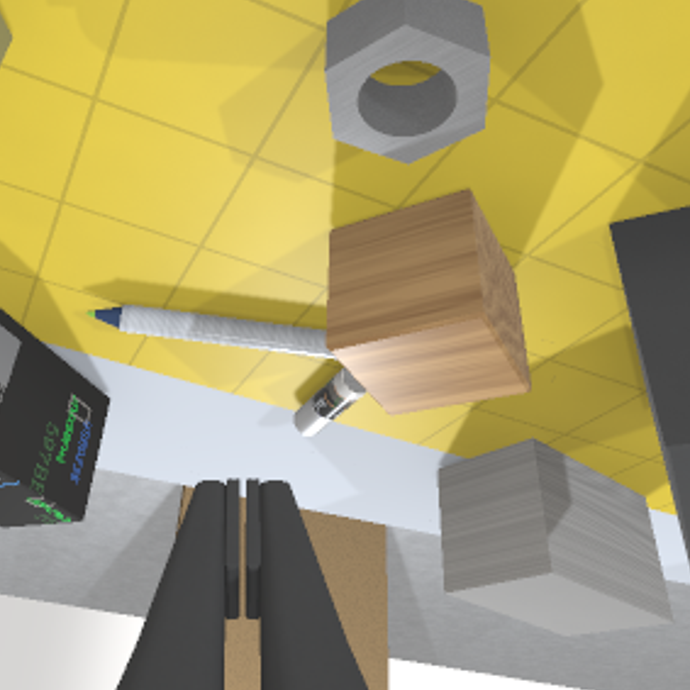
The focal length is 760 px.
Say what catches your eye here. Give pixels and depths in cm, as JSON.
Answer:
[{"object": "cube", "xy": [425, 308], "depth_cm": 22.6}, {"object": "battery", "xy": [327, 403], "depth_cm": 34.3}, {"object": "marker", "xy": [215, 330], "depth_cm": 30.1}, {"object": "nut", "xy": [408, 32], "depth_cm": 17.0}, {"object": "block", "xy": [549, 542], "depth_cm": 36.8}]

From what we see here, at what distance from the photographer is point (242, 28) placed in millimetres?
191

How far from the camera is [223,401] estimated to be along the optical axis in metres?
0.375

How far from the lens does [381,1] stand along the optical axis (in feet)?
0.585

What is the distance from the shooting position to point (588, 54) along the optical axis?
200mm

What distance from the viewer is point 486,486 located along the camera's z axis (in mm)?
403

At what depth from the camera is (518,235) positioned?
0.262 meters

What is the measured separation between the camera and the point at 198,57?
19.9 centimetres

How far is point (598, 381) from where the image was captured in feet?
1.131
